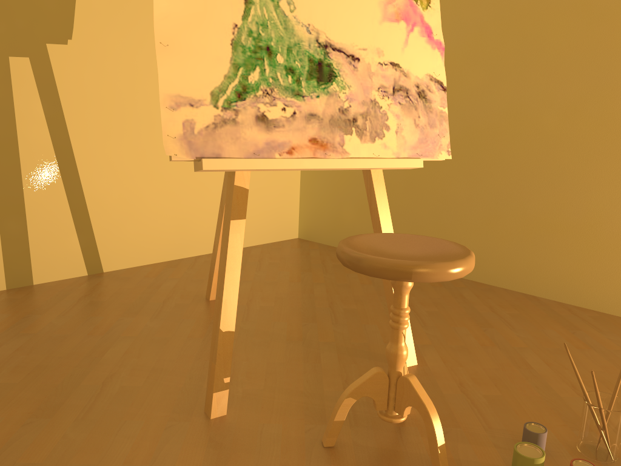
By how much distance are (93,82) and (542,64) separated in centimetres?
226

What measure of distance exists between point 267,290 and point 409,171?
1.19m

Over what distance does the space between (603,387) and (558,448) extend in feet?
1.61

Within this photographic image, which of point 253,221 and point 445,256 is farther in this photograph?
point 253,221

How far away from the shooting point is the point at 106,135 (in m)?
2.82

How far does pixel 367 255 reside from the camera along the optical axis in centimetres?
125

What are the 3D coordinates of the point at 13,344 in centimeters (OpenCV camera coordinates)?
(-110, 41, 199)

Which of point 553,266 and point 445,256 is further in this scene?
point 553,266

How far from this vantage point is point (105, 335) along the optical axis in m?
2.10

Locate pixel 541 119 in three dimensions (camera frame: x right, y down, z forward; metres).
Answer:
(1.17, -0.57, 2.71)

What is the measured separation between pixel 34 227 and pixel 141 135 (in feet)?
2.43

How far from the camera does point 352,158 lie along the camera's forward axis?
5.65 ft

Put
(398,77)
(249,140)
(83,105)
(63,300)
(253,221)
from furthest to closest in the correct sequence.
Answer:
(253,221)
(83,105)
(63,300)
(398,77)
(249,140)

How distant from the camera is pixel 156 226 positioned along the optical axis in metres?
3.13

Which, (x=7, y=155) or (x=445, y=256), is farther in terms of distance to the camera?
(x=7, y=155)

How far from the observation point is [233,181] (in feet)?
5.19

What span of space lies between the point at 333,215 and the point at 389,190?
51 cm

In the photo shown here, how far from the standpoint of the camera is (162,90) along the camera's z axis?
141 centimetres

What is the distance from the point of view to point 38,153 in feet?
8.52

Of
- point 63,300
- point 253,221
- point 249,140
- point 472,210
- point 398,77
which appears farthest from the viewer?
point 253,221

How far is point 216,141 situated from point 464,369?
3.90 feet

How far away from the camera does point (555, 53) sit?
103 inches

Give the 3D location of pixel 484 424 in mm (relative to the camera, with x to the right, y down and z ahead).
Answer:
(511, 563, 1582)
